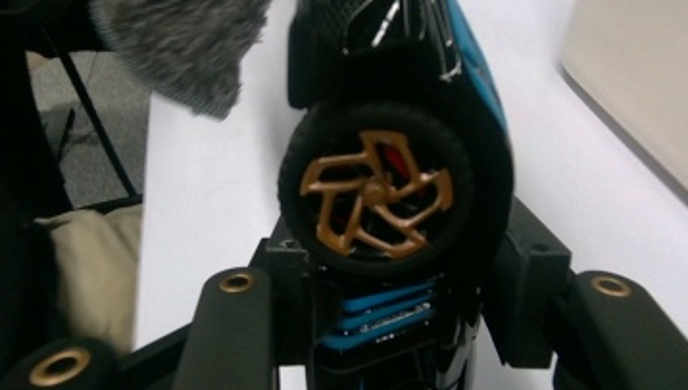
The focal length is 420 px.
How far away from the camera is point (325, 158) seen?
64 millimetres

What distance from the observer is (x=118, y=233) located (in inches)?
13.00

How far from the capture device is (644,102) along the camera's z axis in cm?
22.3

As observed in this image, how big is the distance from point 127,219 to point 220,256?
0.18 meters

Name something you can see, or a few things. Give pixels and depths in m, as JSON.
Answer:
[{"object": "cloth", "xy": [191, 18], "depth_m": 0.112}]

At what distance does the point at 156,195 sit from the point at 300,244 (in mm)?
189

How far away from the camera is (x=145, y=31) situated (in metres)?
0.11

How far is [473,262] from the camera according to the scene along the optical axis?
7.4cm

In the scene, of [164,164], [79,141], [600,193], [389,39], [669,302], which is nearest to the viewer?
[389,39]

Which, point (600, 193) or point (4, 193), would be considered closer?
point (600, 193)

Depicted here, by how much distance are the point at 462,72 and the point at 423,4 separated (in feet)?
0.04

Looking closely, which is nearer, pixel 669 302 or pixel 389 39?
pixel 389 39

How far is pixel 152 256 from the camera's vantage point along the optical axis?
0.686 feet

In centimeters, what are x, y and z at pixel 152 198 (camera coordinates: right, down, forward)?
(-10.5, 0.2, 23.3)

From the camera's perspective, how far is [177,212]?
22.6cm

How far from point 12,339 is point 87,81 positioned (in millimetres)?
1430

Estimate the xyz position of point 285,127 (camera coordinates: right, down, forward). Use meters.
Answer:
(-0.037, -0.043, 0.265)

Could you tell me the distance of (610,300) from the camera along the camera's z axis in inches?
2.47
